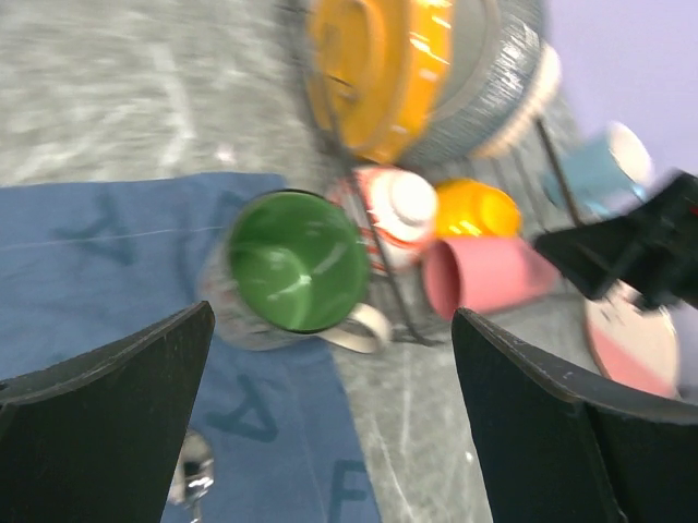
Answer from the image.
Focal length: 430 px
Straight-line distance from the fingertips of the gripper to the yellow bowl located at (382, 49): greater than 170 millimetres? -> yes
In the photo, do the fingertips sit to the right or to the left of the pink cup? -> left
As seen in the frame, should the pink cup be carried up or down to reach the yellow bowl located at (382, 49)? -> up
If we drive the gripper forward 300 millimetres, do the fingertips go past the point where they'd be even with the pink cup? -> yes
